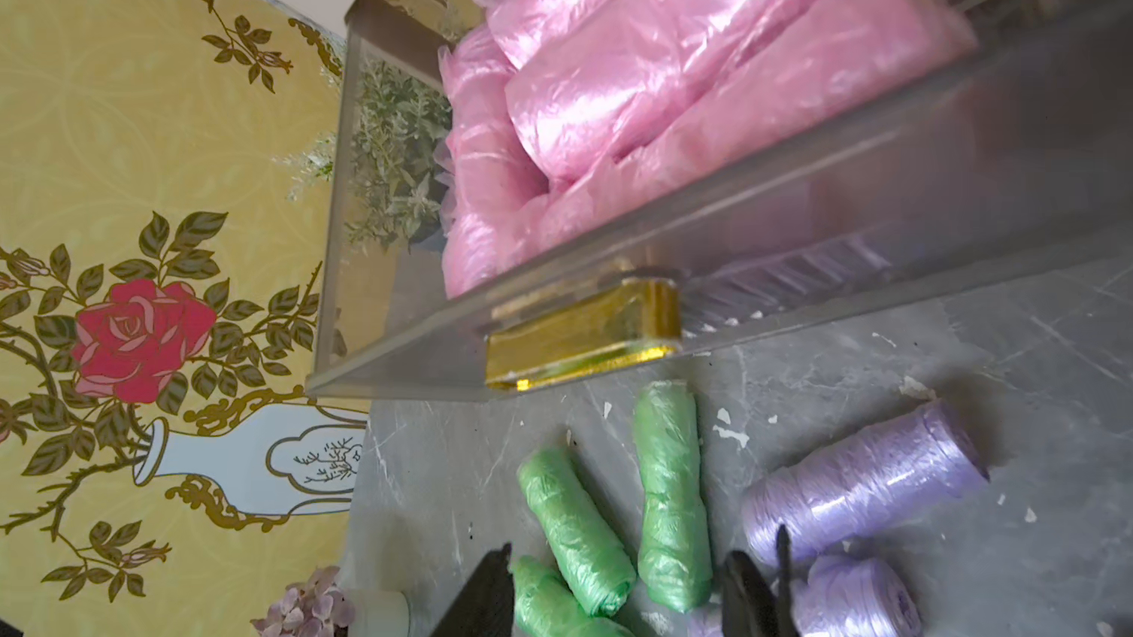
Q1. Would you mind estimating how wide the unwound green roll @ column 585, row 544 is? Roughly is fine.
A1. The unwound green roll @ column 585, row 544: about 4 centimeters.

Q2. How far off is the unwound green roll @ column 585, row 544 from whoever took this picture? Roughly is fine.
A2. 30 centimeters, roughly.

